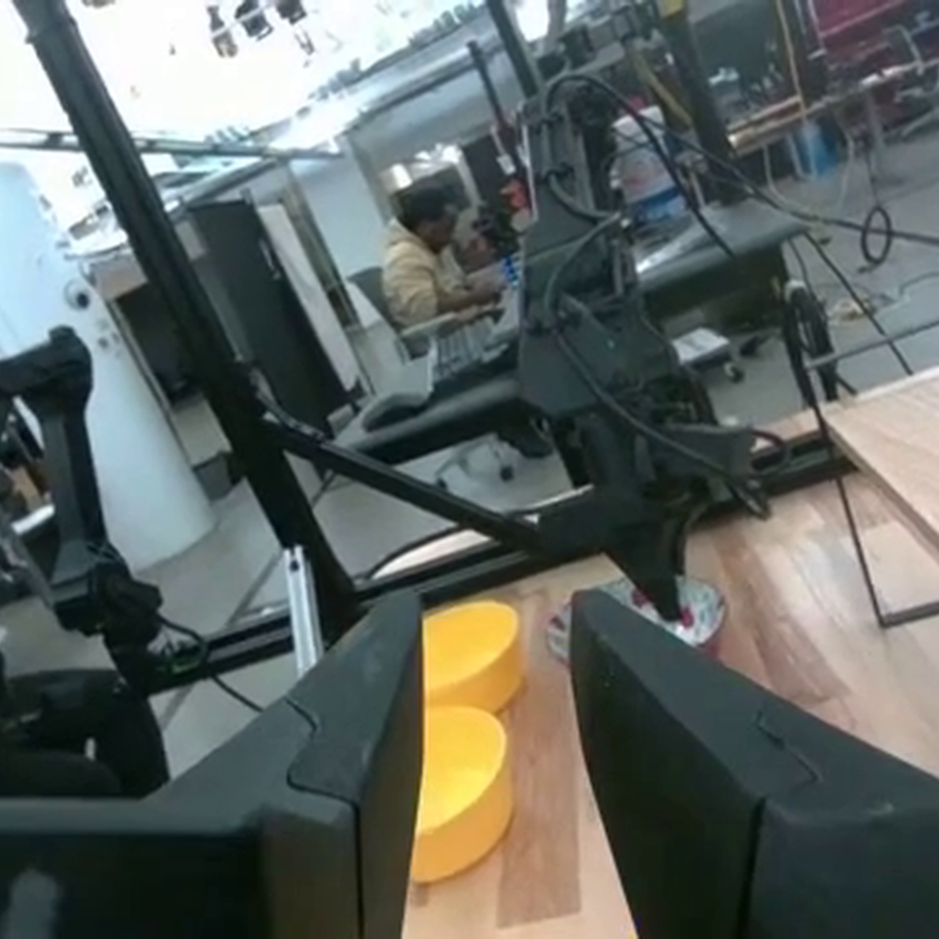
[request] The yellow bowl seen at (x=468, y=768) within 26 cm of the fingers' ends? Answer yes or no.
[reply] No
